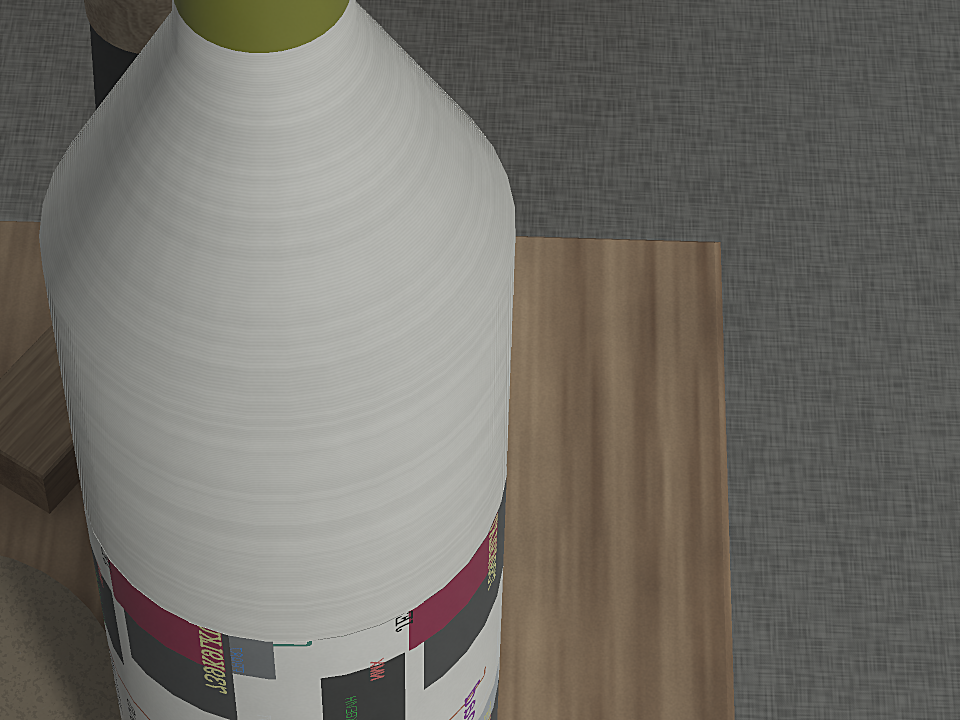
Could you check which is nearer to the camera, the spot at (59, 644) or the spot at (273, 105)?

spot at (273, 105)

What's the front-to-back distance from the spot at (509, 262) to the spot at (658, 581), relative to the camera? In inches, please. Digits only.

9.2

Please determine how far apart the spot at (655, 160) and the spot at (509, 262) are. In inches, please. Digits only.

61.6

